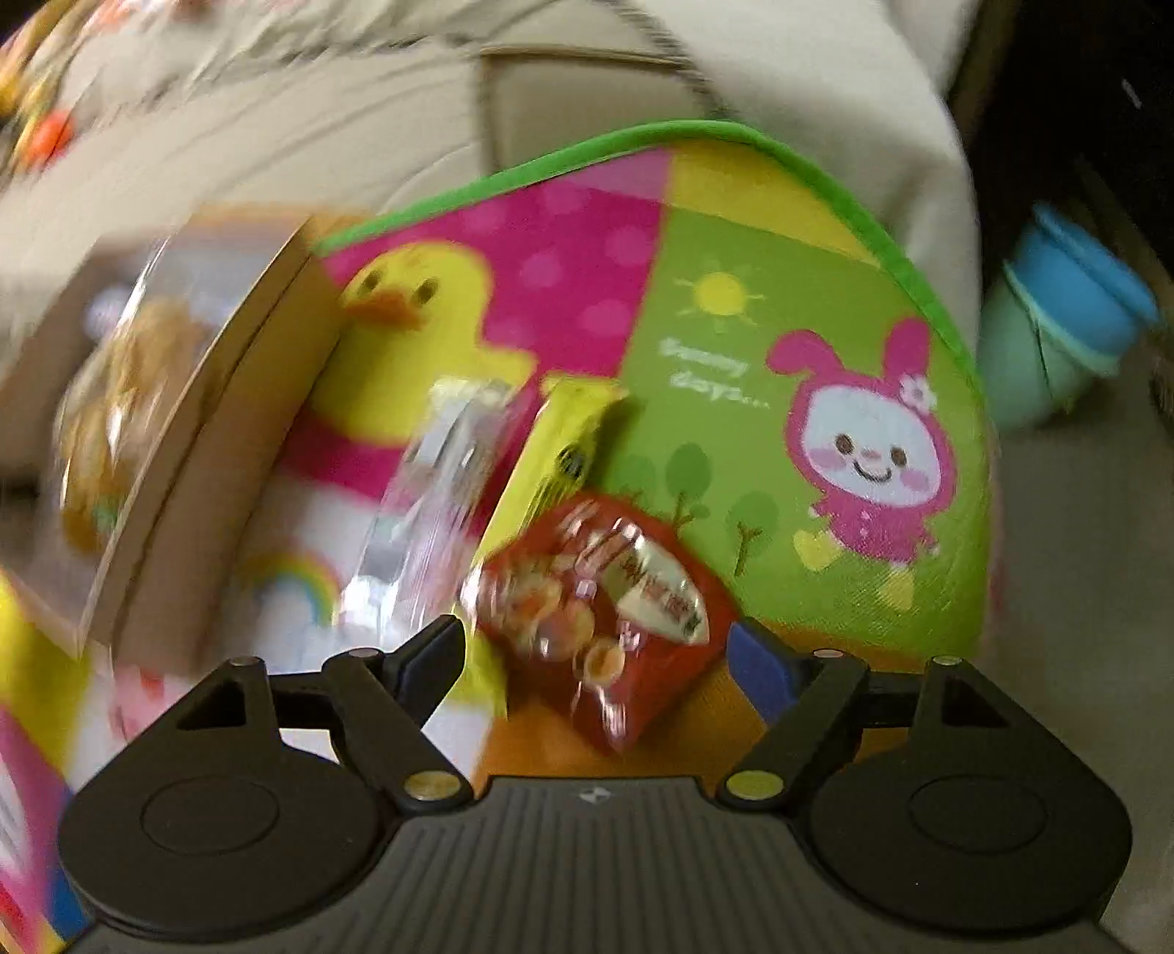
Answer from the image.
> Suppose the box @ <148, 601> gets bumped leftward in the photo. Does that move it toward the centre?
No.
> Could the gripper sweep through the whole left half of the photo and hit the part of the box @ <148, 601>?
Yes.
